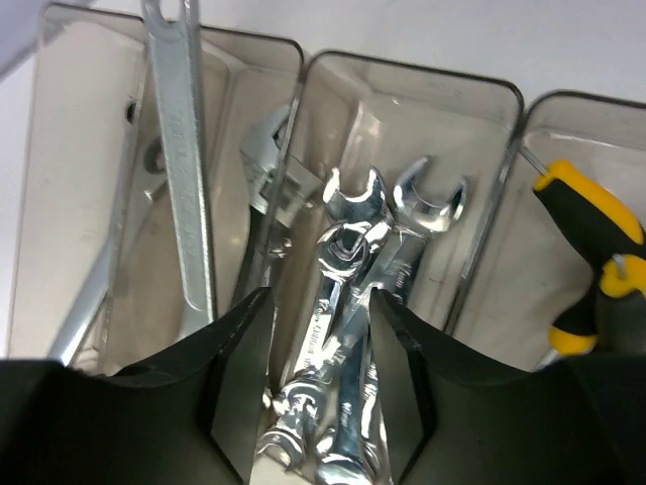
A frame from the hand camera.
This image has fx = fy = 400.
### Which is the more distant of the yellow-and-black driver located at column 590, row 217 and the long silver wrench located at column 180, row 152?
the long silver wrench

### When you look at this photo, can you tell me which of the two, the point at column 344, row 289 or the point at column 144, row 312, is positioned farther away from the camera that took it?
the point at column 144, row 312

### Any idea how far the yellow-and-black driver located at column 590, row 217 is from the long silver wrench located at column 180, row 152?
approximately 17 centimetres

### What distance is the point at column 303, row 338 from the camera at?
approximately 22 centimetres

### How far back from the lens is the point at column 370, row 275?
approximately 20 centimetres

### Tell me how far into the scene the point at column 309, row 178 sits, measured from the camera.
approximately 20 centimetres

